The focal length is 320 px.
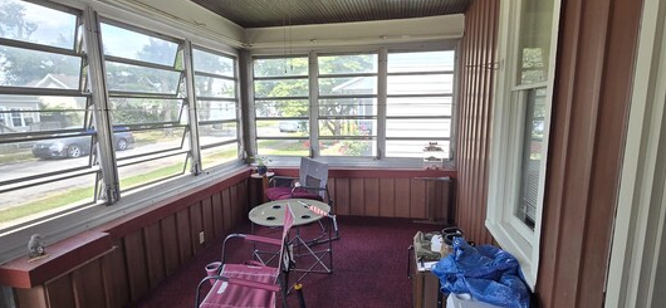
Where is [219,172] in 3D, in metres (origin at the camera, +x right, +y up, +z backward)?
(-1.45, -0.25, -4.13)

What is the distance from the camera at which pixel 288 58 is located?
4.62 meters

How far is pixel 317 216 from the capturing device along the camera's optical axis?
8.78 feet

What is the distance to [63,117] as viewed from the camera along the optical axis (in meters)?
2.29

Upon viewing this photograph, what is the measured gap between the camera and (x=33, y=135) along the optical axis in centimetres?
211

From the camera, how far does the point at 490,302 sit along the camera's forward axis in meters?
1.52

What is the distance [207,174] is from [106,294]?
5.87 feet

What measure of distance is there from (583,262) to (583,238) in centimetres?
9

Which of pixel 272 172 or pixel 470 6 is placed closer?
pixel 470 6

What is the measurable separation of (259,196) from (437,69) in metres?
3.06

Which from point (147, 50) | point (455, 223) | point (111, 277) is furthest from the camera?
point (455, 223)

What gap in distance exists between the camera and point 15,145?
80.4 inches

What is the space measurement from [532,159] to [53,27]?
3.23 metres

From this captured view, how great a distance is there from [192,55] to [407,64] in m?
2.65

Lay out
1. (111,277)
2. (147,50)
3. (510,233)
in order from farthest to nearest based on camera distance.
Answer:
(147,50)
(111,277)
(510,233)

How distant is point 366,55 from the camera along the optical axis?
4.38m

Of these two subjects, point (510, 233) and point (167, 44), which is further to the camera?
point (167, 44)

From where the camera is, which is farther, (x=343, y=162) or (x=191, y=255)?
(x=343, y=162)

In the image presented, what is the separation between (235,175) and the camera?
4251mm

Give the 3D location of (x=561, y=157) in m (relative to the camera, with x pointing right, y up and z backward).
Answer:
(0.99, -0.02, -1.32)

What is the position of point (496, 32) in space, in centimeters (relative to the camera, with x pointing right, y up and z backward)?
(128, 95, -243)

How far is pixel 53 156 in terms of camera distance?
226cm

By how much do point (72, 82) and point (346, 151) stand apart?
3.11 meters
